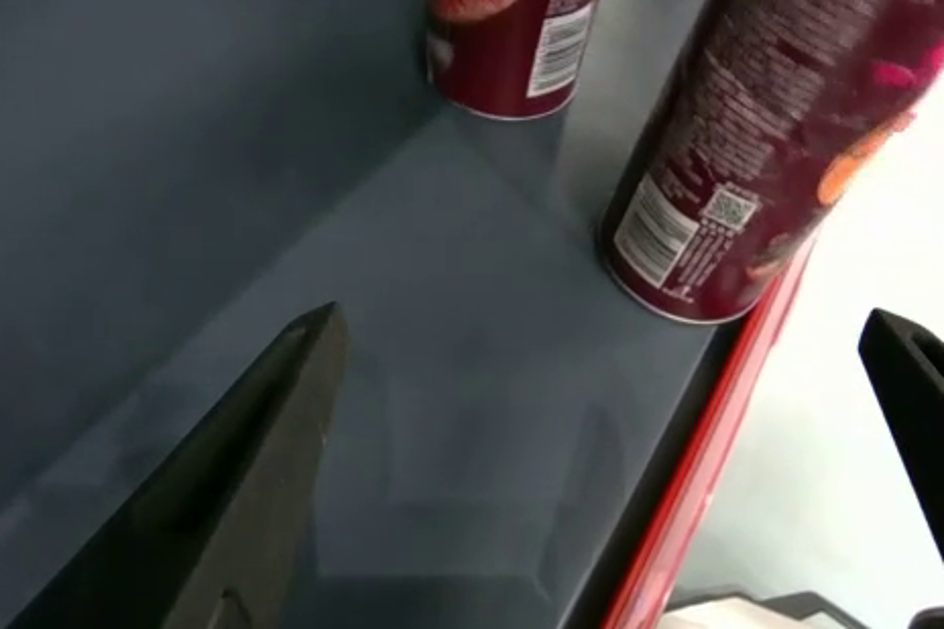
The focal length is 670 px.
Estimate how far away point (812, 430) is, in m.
1.323
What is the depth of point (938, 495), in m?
0.101
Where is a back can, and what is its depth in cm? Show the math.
Location: (509, 41)
Edges: (426, 50), (582, 50)
Apparent size = 582 - 426 = 156 px
Physical size ≈ 6.0 cm
Depth = focal length × physical size / apparent size = 670 × 6.0 / 156 = 25.8 cm
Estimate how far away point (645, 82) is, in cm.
29.8
